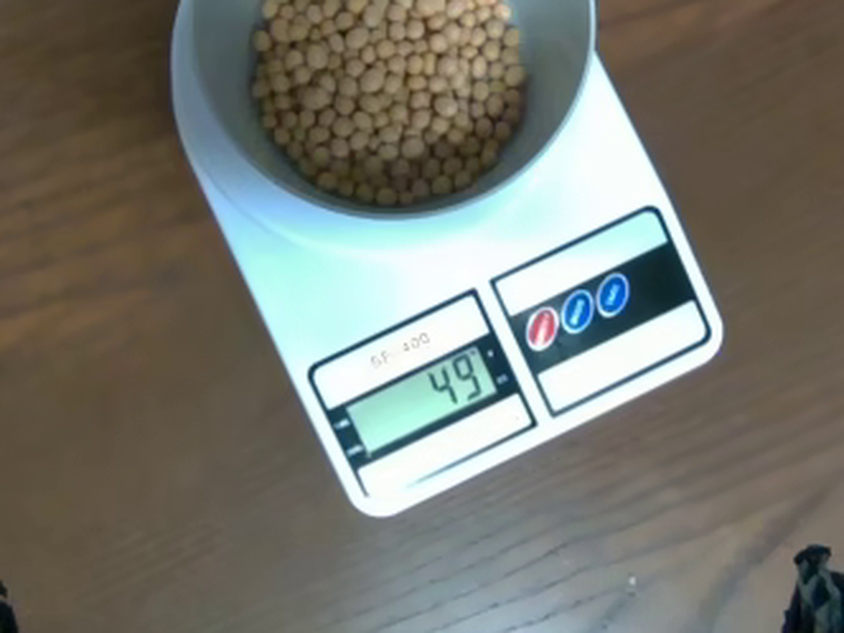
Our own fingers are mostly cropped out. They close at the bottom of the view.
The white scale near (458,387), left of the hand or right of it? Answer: right
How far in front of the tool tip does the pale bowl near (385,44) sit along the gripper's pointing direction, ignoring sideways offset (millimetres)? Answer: 209
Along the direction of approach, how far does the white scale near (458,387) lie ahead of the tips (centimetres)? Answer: 18.8
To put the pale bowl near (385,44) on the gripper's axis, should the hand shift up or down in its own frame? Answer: up
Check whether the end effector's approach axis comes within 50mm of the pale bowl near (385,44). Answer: Yes.
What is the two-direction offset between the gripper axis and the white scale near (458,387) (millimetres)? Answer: 21 to the right; 79 down
